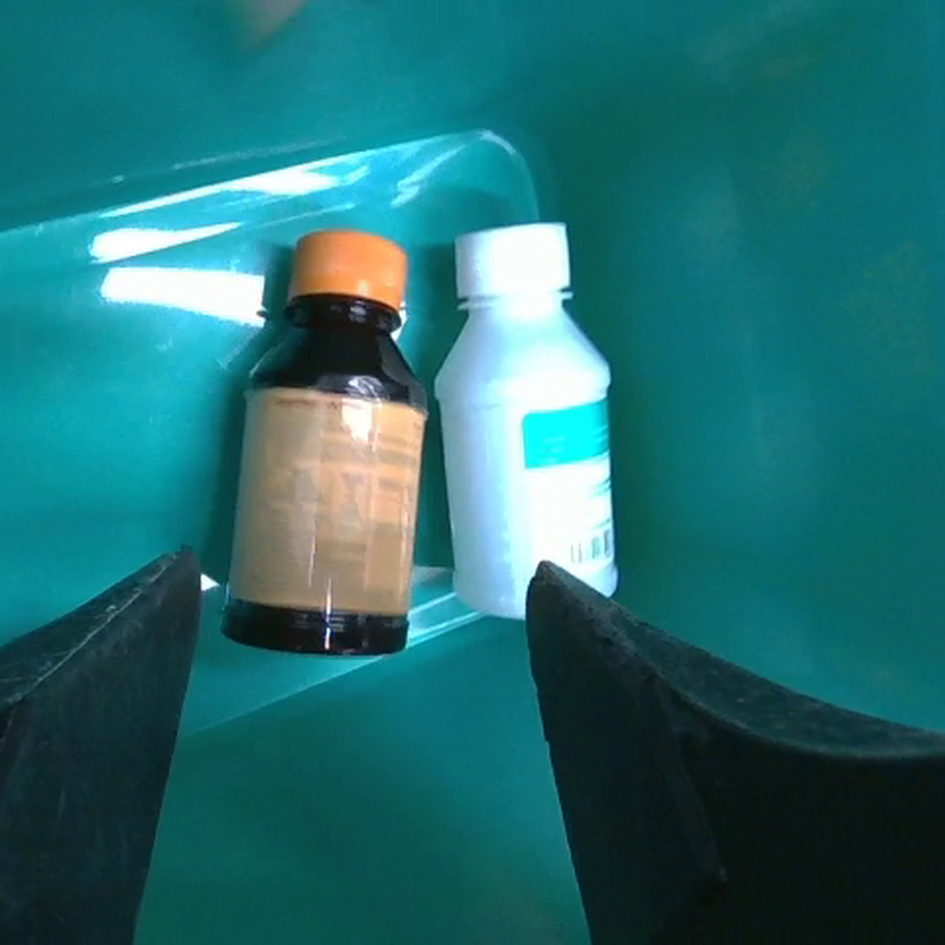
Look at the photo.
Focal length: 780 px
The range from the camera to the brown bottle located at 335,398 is 174mm.
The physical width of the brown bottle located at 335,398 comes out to 41mm.
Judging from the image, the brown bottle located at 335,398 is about 96mm long.
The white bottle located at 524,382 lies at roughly 187mm from the camera.
